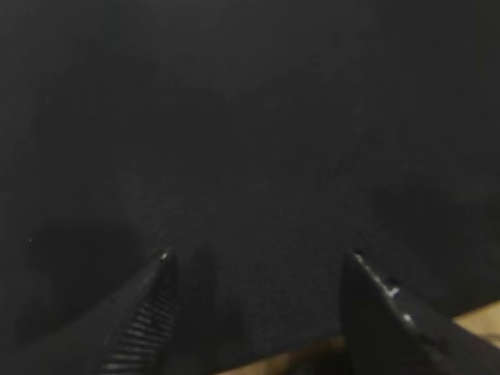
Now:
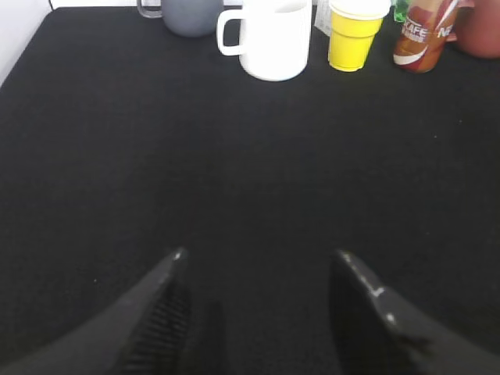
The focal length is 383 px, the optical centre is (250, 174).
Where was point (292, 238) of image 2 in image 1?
[231, 162]
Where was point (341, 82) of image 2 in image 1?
out of view
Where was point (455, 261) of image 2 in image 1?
[387, 155]
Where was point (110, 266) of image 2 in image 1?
[45, 227]
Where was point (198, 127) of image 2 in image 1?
[106, 48]
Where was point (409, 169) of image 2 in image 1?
[340, 64]
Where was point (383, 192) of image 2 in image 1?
[316, 95]
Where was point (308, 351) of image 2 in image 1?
[259, 268]
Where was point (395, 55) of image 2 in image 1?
out of view
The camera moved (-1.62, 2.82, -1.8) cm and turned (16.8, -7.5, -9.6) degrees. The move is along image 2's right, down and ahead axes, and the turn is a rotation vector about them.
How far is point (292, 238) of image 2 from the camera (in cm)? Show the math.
Match in image 1: (231, 162)
Lens distortion: small
Corrected for the turn = (231, 162) rotated by (-16.8, 7.5, 9.6) degrees = (274, 278)
Disparity in y = 278 − 238 = 40 px
Pixels from centre = 278 − 174 = 104 px
Depth = (focal length × move down − pixels from centre × move ahead) ÷ disparity = (383 × 2.82 − 104 × (-1.8)) ÷ 40 = (1080.06 − (-187.2)) ÷ 40 = 1267.26 ÷ 40 = 31.7 cm
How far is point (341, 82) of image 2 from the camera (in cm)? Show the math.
Match in image 1: out of view, so can't triangulate
Depth ≈ 47.7 cm
